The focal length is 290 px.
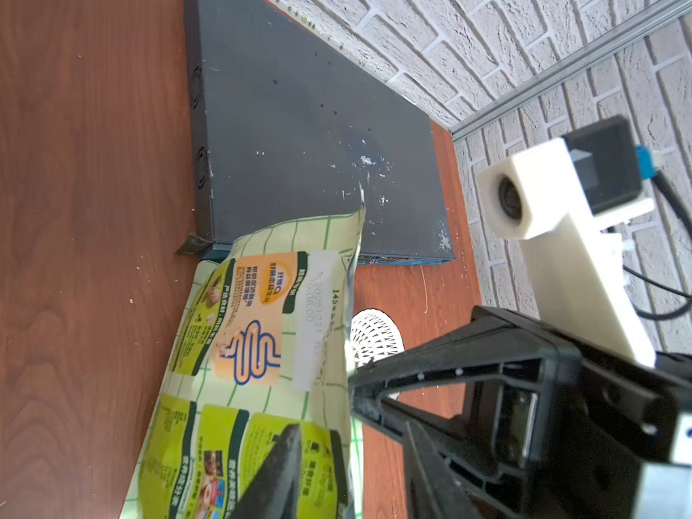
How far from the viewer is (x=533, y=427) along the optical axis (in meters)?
0.108

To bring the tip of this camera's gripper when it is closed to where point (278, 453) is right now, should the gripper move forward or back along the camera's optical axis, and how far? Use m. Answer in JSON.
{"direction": "back", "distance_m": 0.018}

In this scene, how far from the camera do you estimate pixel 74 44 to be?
257 millimetres

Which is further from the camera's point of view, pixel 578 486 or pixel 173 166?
pixel 173 166

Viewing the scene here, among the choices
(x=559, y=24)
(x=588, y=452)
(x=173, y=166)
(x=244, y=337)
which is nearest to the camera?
(x=588, y=452)

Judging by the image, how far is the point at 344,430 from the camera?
11.5cm

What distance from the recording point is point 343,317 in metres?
0.135

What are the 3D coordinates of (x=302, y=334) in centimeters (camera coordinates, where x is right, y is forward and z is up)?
(-2.2, 14.9, -3.6)

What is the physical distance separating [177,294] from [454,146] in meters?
0.779

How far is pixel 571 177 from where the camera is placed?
0.102 m

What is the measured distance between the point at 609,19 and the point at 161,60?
2.480 ft

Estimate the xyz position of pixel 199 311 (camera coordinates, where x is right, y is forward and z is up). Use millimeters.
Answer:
(-108, 217, -36)

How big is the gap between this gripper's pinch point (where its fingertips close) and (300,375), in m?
0.054

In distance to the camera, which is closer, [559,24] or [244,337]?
[244,337]

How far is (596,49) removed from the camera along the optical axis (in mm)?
573

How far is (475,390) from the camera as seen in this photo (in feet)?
0.428

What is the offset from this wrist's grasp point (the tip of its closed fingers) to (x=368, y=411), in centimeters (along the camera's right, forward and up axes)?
(0.7, 3.1, -0.9)

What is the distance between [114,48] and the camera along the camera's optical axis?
0.906 ft

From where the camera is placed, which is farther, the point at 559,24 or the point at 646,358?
the point at 559,24

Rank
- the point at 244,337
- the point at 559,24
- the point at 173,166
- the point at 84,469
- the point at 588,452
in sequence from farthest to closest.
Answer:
the point at 559,24, the point at 173,166, the point at 84,469, the point at 244,337, the point at 588,452

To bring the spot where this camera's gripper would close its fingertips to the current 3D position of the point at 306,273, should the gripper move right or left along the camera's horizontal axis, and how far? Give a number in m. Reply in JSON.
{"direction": "left", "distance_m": 0.025}

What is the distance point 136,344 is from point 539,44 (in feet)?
2.621

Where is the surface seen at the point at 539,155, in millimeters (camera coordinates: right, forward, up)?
(70, 103, 35)

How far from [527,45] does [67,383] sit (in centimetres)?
82.0

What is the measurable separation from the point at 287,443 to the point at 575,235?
117mm

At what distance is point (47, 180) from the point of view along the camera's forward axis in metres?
0.226

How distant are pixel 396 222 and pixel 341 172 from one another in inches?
4.51
